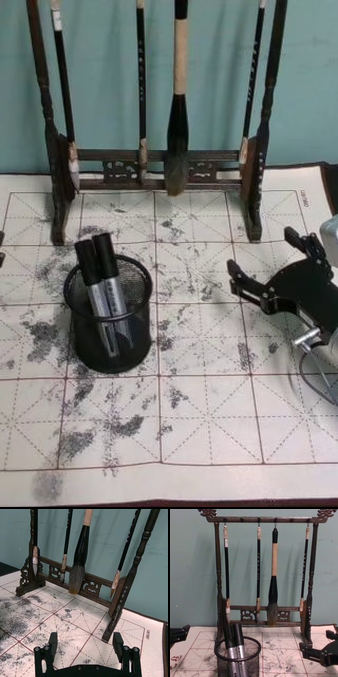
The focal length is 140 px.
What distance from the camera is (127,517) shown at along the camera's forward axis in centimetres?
32.4

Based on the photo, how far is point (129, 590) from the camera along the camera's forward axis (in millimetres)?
260

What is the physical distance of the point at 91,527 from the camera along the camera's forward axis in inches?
14.29

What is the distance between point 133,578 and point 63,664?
0.623 feet

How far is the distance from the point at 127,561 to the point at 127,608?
133 millimetres

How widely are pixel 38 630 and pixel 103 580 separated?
0.546 ft

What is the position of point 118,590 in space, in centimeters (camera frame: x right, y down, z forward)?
(6.7, -0.4, 26.7)

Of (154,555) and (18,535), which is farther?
(18,535)

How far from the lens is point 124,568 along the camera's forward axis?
1.199ft

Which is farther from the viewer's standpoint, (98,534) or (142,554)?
(98,534)

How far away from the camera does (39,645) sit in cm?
24.1

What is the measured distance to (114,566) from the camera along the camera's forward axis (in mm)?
377

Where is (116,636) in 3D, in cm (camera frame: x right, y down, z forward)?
(3.6, 4.9, 15.4)

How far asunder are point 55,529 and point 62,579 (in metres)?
0.181

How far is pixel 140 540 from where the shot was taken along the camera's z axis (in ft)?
1.079

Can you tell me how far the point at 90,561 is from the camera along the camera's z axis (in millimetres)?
399

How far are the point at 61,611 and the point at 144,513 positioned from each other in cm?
29.0

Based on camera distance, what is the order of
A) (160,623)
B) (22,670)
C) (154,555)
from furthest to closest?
(160,623)
(154,555)
(22,670)

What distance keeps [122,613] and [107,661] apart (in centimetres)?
16.1

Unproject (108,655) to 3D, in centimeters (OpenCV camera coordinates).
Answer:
(4.3, 11.2, 24.9)

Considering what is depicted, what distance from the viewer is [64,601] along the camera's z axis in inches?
14.70

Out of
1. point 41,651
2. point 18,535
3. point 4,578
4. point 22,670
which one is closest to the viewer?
point 41,651

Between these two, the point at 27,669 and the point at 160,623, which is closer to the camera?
the point at 27,669
